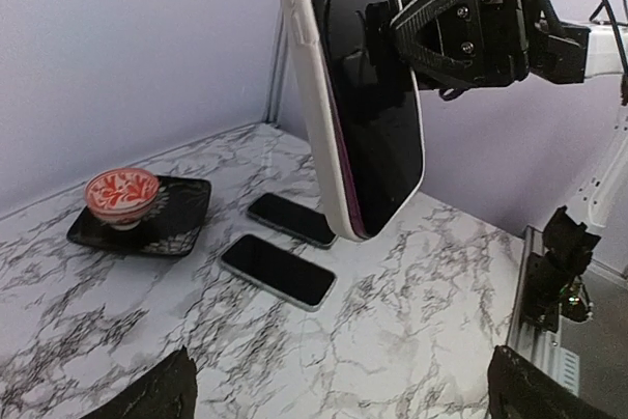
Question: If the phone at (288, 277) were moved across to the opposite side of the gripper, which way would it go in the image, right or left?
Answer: Right

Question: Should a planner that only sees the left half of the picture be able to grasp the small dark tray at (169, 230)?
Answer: Yes

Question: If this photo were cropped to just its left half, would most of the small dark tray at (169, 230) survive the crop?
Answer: Yes

